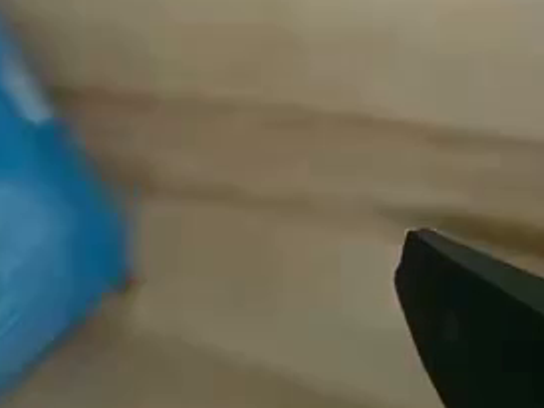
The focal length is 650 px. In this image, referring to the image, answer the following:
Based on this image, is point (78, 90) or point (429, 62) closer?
point (429, 62)

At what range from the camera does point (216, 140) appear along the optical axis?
0.519ft

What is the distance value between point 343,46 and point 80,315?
3.58 inches

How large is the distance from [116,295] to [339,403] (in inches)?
2.33

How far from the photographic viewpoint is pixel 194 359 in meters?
0.158

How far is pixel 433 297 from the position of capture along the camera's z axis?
0.104m

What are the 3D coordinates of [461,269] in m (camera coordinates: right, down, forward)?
(0.025, 0.009, 0.097)

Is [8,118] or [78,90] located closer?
[8,118]

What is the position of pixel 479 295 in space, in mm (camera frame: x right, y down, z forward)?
(27, 12, 93)

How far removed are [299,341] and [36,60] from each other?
10.4 cm

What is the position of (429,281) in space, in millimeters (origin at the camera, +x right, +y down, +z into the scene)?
(23, 11, 105)

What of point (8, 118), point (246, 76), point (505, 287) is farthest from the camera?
point (246, 76)

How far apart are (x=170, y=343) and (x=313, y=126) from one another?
0.206ft

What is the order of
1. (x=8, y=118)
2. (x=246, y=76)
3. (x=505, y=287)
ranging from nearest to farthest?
(x=505, y=287)
(x=8, y=118)
(x=246, y=76)

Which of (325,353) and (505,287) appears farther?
(325,353)

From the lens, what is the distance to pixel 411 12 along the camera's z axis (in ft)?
0.481

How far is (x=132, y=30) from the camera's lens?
166mm

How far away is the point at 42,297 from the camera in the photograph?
0.143 meters

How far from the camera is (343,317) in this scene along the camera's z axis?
0.149 m

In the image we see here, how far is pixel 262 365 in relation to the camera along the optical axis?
0.153 meters

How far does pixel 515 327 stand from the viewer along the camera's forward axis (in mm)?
87

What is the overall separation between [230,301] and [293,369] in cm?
2.1
